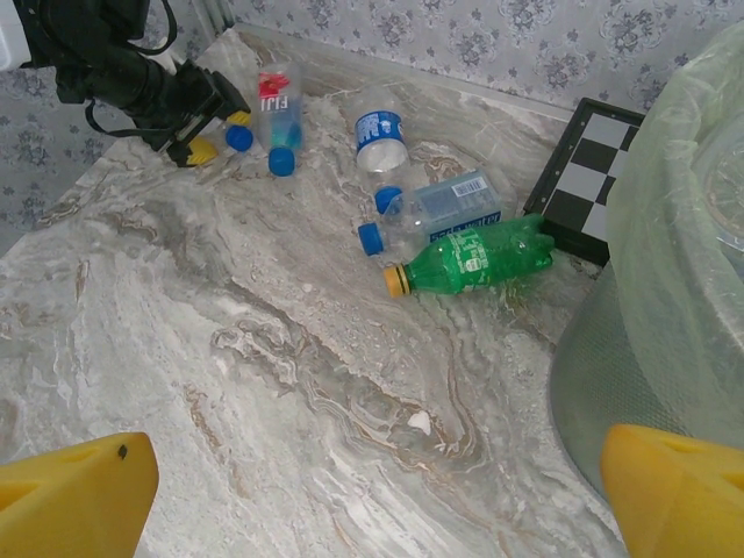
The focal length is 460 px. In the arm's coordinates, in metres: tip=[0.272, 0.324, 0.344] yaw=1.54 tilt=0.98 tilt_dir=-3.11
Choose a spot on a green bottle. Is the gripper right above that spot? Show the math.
Green bottle: at (479, 256)
Spot straight below the gripper: (418, 522)
Error right in the picture ~ 0.072 m
Error up in the picture ~ 0.211 m
Picture right, in the arm's axes = (cos(yaw), sin(yaw)) = (cos(1.54), sin(1.54)) = (0.031, 1.000)
Picture up, in the arm's axes = (-sin(yaw), cos(yaw)) = (-1.000, 0.031)
Move = error right * picture right + error up * picture up = 0.072 * (0.031, 1.000) + 0.211 * (-1.000, 0.031) = (-0.209, 0.079) m
Goal = tip + move = (0.272, 0.324) + (-0.209, 0.079) = (0.063, 0.403) m
Distance to move = sqrt((-0.209)**2 + 0.079**2) = 0.223 m
Lined up (within 0.02 m)? 0.223 >= 0.02, so no
